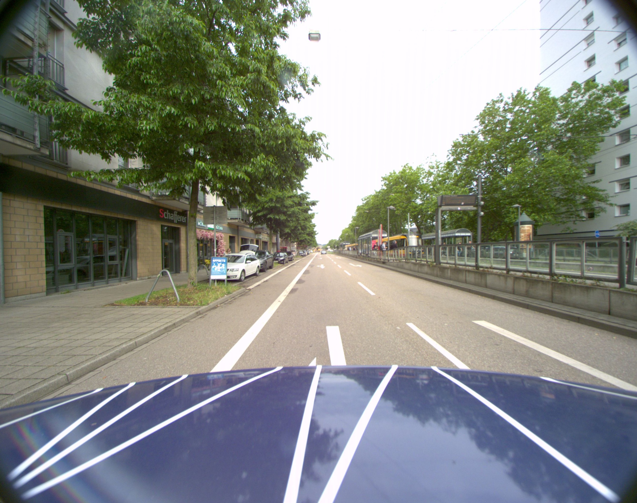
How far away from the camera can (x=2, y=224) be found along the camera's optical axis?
633cm

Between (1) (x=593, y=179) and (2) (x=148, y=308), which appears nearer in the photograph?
(2) (x=148, y=308)

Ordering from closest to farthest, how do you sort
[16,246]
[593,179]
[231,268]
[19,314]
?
[19,314]
[16,246]
[231,268]
[593,179]

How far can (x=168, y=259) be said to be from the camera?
15.0 m

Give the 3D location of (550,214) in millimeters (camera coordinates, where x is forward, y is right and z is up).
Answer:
(27243, 28103, 4814)

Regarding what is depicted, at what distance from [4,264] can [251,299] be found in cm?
682

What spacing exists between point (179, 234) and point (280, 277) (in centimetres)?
705

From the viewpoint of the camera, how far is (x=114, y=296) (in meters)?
8.11

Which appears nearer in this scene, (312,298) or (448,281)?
(312,298)

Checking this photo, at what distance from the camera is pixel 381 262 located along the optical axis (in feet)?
64.2

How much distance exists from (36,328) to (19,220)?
14.0 ft

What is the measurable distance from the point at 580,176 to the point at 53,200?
44.8 metres

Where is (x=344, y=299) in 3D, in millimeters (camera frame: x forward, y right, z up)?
(7637, 838, -1550)

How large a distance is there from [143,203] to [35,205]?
4.46 meters

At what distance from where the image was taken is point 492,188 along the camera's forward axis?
3060cm

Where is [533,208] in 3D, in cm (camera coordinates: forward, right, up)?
(2819, 2697, 577)

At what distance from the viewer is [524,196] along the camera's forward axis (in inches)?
1017

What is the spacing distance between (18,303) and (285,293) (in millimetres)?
7902

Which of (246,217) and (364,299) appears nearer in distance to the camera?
(364,299)

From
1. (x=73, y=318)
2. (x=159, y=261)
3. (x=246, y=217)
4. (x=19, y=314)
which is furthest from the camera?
(x=246, y=217)

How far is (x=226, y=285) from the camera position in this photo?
10200 mm

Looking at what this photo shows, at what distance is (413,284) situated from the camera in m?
10.00

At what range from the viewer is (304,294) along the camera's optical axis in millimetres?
8560
